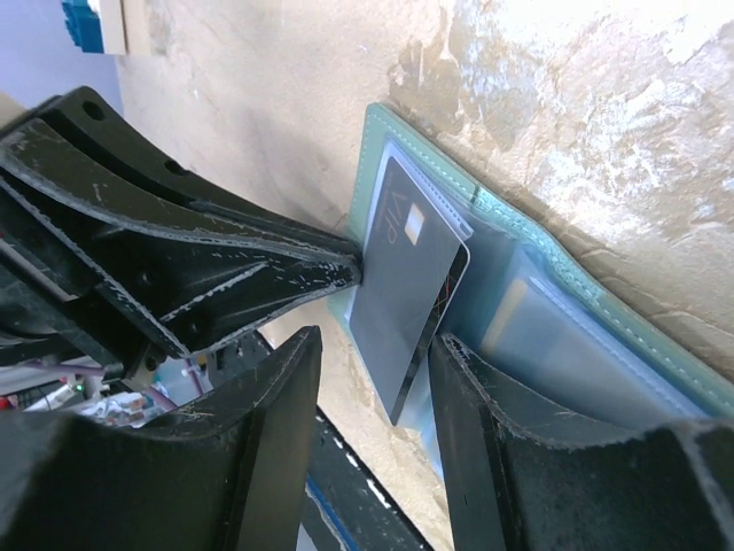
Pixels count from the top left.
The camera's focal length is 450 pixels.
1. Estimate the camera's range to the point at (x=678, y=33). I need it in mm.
~86mm
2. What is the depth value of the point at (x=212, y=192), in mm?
~173mm
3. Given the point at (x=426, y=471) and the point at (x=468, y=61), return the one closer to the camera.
the point at (x=468, y=61)
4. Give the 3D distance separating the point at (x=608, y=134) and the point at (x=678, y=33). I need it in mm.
~22mm
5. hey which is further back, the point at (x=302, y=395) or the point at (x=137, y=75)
the point at (x=137, y=75)
